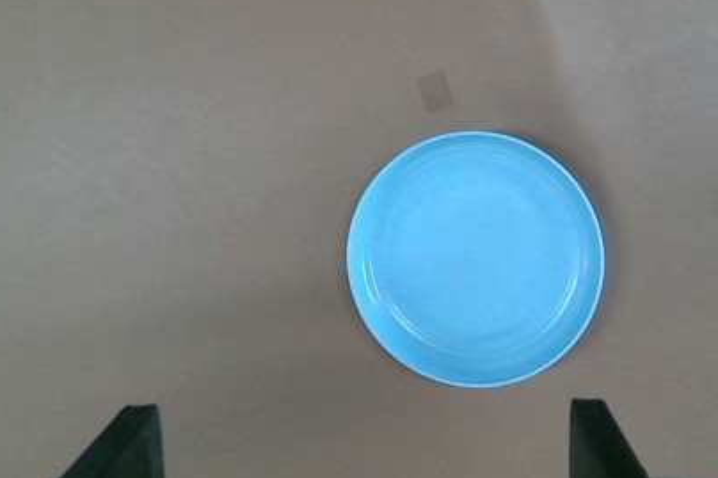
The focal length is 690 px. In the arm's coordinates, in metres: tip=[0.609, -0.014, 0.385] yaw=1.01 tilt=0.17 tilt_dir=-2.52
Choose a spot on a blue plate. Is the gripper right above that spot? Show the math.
Blue plate: at (475, 249)
Where the gripper would land: (479, 221)
Gap right in the picture ≈ -0.004 m
Gap up in the picture ≈ -0.022 m
Picture right, in the arm's axes = (cos(yaw), sin(yaw)) = (cos(1.01), sin(1.01)) = (0.532, 0.847)
Picture up, in the arm's axes = (-sin(yaw), cos(yaw)) = (-0.847, 0.532)
Move = gap right · picture right + gap up · picture up = -0.004 · (0.532, 0.847) + (-0.022) · (-0.847, 0.532) = (0.017, -0.015) m
New position = tip + move = (0.609, -0.014) + (0.017, -0.015) = (0.626, -0.029) m
Distance to move = √(0.017² + (-0.015)²) = 0.023 m
Lined up (within 0.02 m)? 0.023 ≥ 0.02, so no
